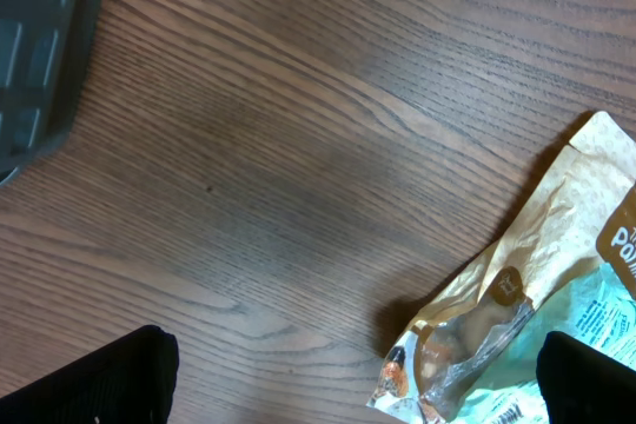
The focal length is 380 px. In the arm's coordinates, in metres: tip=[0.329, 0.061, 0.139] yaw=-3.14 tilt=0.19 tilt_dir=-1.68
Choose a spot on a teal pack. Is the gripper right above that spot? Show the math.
Teal pack: at (591, 311)
Spot straight below the gripper: (346, 206)
Error right in the picture ≈ 0.128 m
Error up in the picture ≈ -0.043 m
Picture right, in the arm's axes = (cos(yaw), sin(yaw)) = (cos(-3.14), sin(-3.14)) = (-1.000, -0.002)
Picture up, in the arm's axes = (-sin(yaw), cos(yaw)) = (0.002, -1.000)
Move = error right * picture right + error up * picture up = 0.128 * (-1.000, -0.002) + (-0.043) * (0.002, -1.000) = (-0.128, 0.043) m
Target = tip + move = (0.329, 0.061) + (-0.128, 0.043) = (0.201, 0.104) m
Distance to move = sqrt((-0.128)^2 + 0.043^2) = 0.135 m
Lined up (within 0.02 m)? 0.135 >= 0.02, so no
